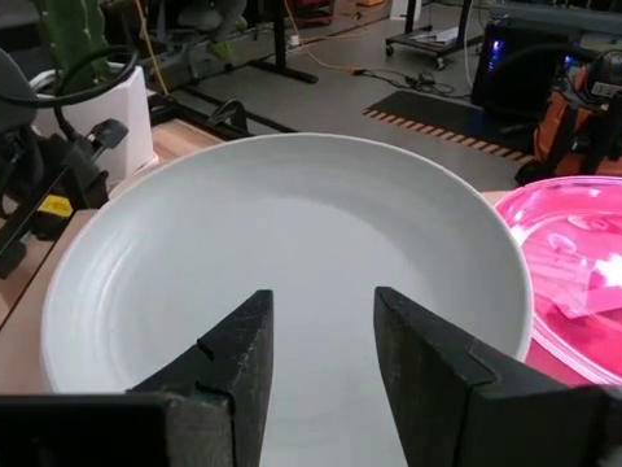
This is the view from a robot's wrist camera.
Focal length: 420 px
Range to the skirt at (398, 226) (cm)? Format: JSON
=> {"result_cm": null}
